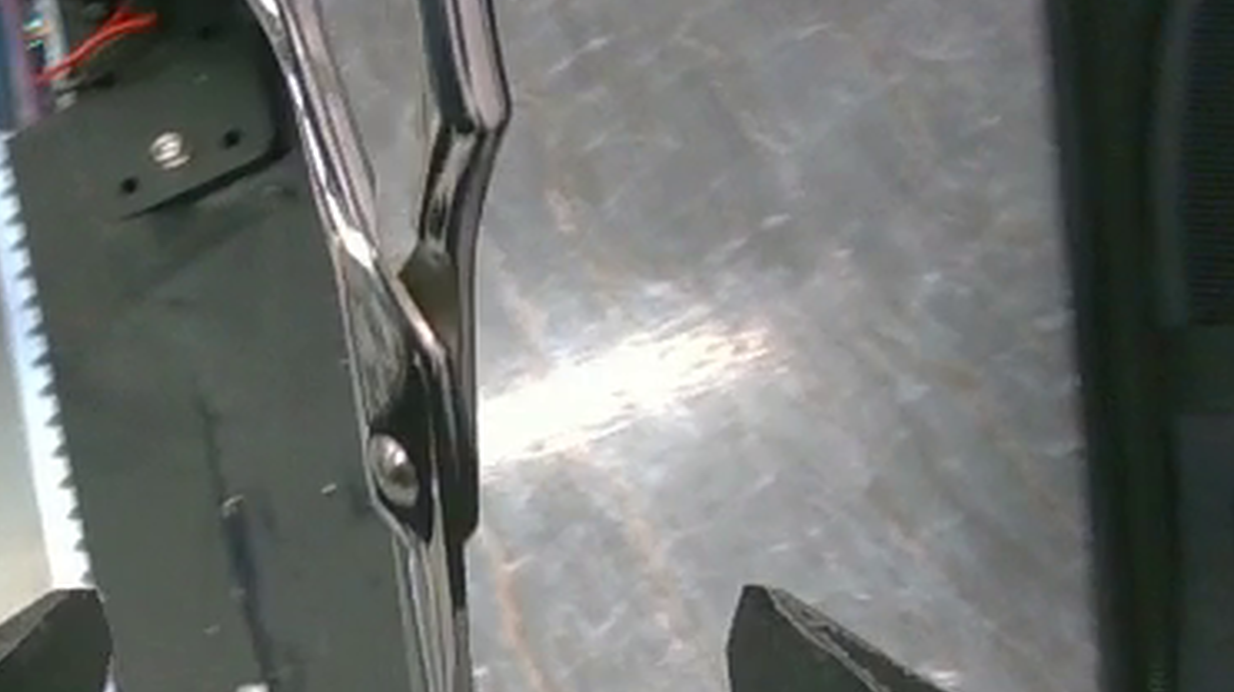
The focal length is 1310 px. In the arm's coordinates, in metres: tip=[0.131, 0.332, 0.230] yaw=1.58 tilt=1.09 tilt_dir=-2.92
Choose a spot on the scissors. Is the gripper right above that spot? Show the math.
Scissors: pixel (417, 487)
Going straight down, the gripper lands at: (728, 653)
Gap right in the image: about 0.013 m (measured parallel to the ground, though from here the point appears left of the landing spot)
Gap up in the image: about 0.011 m
Image right, in the arm's axes = (cos(yaw), sin(yaw)) = (cos(1.58), sin(1.58)) = (-0.009, 1.000)
Image up, in the arm's axes = (-sin(yaw), cos(yaw)) = (-1.000, -0.009)
Move = gap right * image right + gap up * image up = 0.013 * (-0.009, 1.000) + 0.011 * (-1.000, -0.009) = (-0.011, 0.013) m
New position = tip + move = (0.131, 0.332) + (-0.011, 0.013) = (0.120, 0.345) m
Distance to move = sqrt((-0.011)^2 + 0.013^2) = 0.017 m
Lined up (within 0.02 m)? 0.017 < 0.02, so yes
